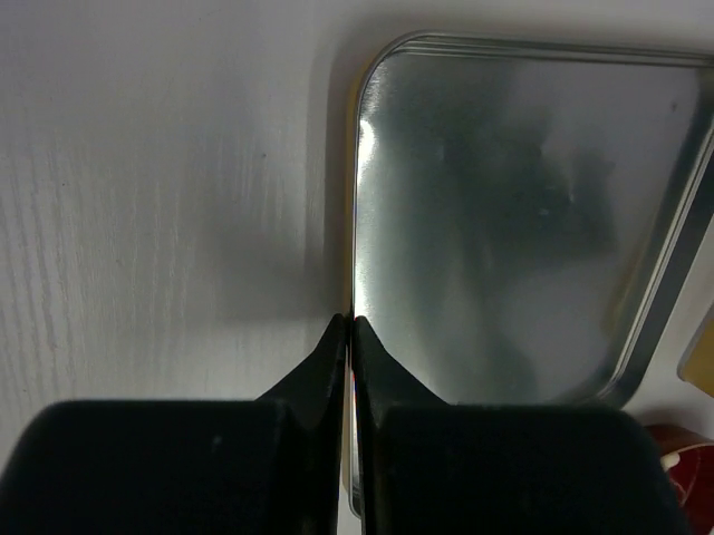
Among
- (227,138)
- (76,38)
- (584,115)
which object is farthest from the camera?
(584,115)

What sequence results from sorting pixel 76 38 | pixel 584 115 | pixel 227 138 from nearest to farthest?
pixel 76 38 → pixel 227 138 → pixel 584 115

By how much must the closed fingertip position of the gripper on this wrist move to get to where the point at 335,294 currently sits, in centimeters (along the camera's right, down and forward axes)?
(-0.5, -0.9, 0.6)

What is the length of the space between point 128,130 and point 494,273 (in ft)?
0.47

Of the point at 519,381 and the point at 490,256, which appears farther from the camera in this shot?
the point at 519,381

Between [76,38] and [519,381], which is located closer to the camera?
[76,38]

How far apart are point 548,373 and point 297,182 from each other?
17.6 centimetres

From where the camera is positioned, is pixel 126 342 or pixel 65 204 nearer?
pixel 65 204

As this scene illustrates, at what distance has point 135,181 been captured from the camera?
115mm

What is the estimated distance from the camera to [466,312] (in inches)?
7.40

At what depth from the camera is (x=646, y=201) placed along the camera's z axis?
20.1 cm

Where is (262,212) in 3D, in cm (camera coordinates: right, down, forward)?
(-2.9, -1.7, 13.2)

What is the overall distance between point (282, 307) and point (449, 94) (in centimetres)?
8.9

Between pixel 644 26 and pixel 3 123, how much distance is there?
19.9 cm

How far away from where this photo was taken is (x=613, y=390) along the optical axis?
0.26 metres

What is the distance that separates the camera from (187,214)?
124mm

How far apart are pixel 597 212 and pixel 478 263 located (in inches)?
2.48

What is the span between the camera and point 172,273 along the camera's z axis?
5.08 inches

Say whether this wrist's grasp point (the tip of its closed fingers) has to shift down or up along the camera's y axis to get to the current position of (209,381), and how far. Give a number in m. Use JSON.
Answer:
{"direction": "down", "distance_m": 0.020}

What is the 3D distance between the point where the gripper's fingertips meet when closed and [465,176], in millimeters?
67

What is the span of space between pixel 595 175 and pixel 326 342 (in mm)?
140

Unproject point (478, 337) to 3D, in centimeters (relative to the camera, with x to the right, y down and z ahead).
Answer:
(5.4, 3.0, 19.7)

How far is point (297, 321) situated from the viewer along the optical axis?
0.15 m

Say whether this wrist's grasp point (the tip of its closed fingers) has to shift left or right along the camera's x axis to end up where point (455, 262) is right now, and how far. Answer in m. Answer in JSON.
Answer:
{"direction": "right", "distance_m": 0.042}

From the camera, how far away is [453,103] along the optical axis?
143mm

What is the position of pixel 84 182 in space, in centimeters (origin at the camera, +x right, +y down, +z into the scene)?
(-7.0, -2.2, 11.0)

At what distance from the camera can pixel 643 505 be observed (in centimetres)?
3.0
